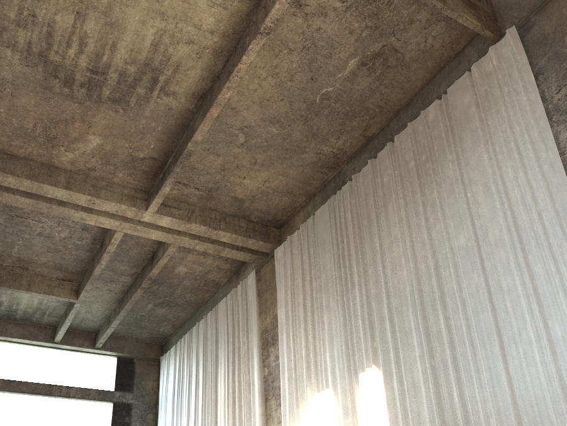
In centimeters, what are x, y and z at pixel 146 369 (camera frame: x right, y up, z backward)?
(-526, -596, -2105)

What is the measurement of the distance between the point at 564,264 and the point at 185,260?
36.5ft

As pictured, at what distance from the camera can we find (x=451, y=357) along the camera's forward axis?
8493 millimetres

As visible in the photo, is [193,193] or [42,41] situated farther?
[193,193]

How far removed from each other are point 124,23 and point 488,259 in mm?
6974

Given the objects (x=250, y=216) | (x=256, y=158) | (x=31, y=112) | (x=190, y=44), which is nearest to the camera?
(x=190, y=44)

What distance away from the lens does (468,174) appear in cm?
934

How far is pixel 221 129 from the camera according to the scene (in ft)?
39.4

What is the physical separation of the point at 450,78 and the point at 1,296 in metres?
14.7

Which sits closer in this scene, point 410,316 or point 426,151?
point 410,316

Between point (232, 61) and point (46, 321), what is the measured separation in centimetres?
1327

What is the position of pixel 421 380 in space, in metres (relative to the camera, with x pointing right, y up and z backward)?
(2.24, -2.71, -8.93)

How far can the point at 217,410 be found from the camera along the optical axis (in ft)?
50.7

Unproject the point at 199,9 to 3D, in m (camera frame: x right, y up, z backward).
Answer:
(-1.36, 3.26, -9.71)

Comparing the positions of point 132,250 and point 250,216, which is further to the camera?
point 132,250

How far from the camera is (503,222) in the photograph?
8389 millimetres

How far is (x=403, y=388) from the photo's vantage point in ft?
30.4

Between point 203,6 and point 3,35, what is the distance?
11.2 feet

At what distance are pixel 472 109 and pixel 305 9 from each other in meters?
3.21

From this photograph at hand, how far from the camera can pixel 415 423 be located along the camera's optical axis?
8.71 m

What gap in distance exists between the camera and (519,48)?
30.1ft

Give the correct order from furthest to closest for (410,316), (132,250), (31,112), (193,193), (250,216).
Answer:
(132,250) → (250,216) → (193,193) → (31,112) → (410,316)

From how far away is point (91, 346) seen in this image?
20.1 metres
